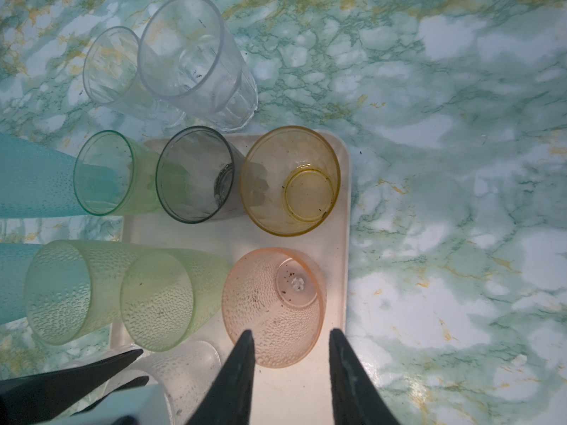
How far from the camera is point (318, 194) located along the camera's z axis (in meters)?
0.233

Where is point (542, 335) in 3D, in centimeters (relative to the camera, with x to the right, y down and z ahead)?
(20.0, 9.0, 18.0)

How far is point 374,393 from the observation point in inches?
2.54

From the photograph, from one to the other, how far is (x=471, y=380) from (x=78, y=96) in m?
0.569

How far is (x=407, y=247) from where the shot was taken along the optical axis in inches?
8.37

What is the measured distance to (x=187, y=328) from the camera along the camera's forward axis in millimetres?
182

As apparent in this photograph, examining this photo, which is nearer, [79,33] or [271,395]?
[271,395]

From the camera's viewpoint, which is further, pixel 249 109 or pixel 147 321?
pixel 249 109

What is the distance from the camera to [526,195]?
0.618 feet

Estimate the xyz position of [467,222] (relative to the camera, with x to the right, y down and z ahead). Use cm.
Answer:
(15.8, 0.8, 20.0)

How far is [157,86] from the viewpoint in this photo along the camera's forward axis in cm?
21.2

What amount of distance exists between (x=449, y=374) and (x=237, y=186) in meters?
0.226

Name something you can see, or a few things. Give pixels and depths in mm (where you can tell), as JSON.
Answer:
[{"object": "smoky grey glass", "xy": [194, 174]}, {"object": "marbled counter", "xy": [483, 185], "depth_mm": 198}, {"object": "pink dimpled glass", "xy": [263, 312]}, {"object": "amber glass", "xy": [290, 179]}]

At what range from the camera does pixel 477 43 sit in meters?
0.205

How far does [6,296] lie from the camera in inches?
9.17

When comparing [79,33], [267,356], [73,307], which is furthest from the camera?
[79,33]

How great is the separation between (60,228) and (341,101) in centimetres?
41.5

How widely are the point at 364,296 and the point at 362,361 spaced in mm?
54
